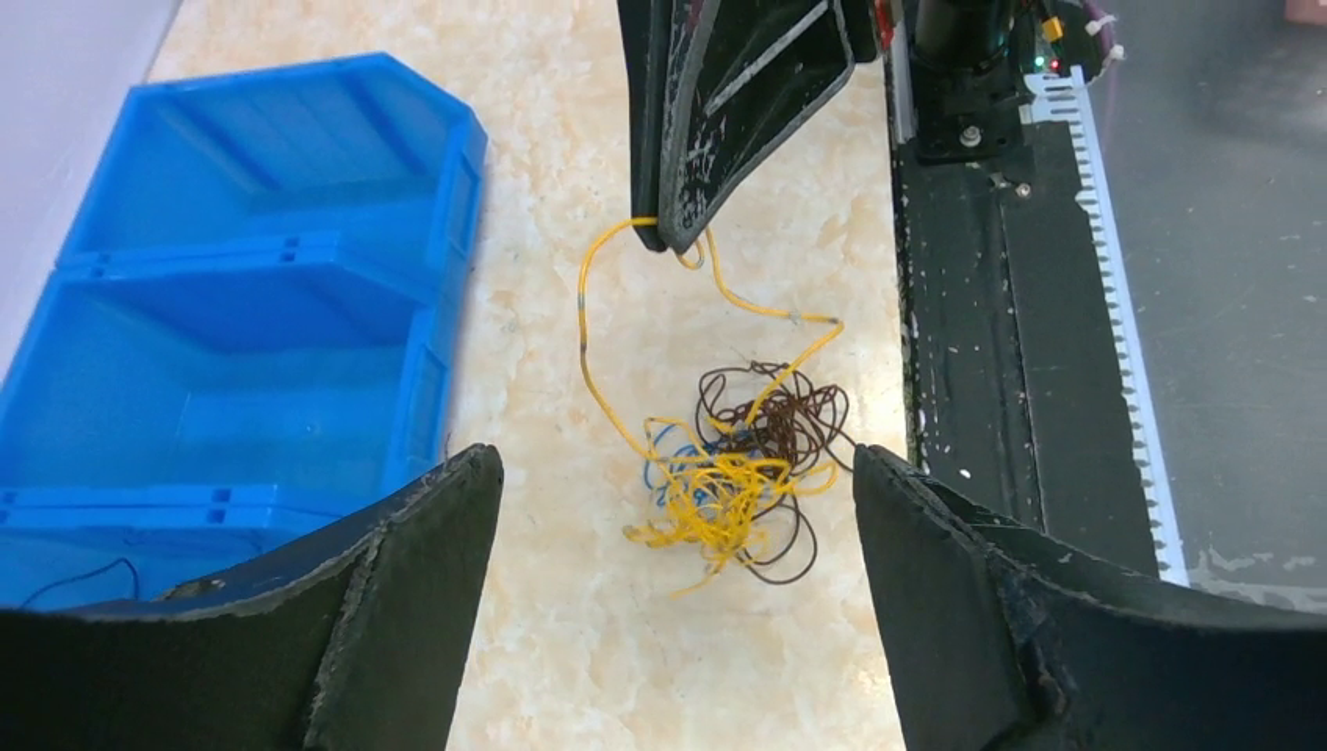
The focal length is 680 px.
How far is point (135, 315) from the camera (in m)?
0.454
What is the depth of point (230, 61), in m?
0.654
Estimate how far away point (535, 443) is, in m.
0.447
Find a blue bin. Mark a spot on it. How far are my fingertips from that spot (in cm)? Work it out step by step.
Where the fingertips would meet: pixel (674, 463), depth ≈ 14.9 cm
Blue bin: pixel (222, 398), depth ≈ 50.1 cm
Ahead = object depth − fingertip depth = 50.1 − 14.9 = 35.2 cm
Right of the fingertips ≈ -33.8 cm
Down from the fingertips ≈ -0.2 cm
Distance = √(ahead² + right² + down²) = √(35.2² + (-33.8)² + (-0.2)²) = 48.8 cm
